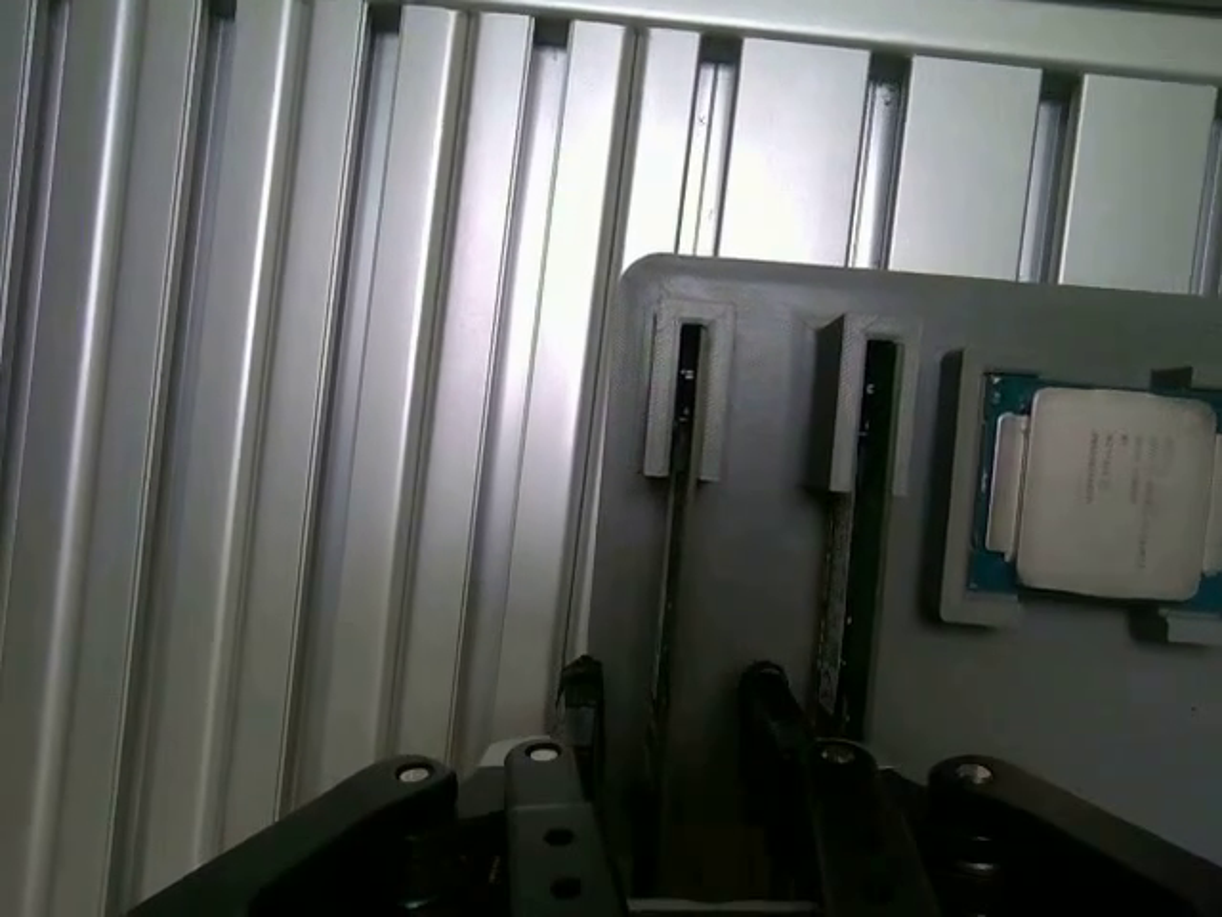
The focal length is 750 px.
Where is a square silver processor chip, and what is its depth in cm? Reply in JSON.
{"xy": [1117, 478], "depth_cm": 15.0}
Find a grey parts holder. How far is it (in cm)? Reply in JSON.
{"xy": [1054, 686], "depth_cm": 16.5}
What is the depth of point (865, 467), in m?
0.15
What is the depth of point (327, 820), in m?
0.09
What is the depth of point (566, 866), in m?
0.08
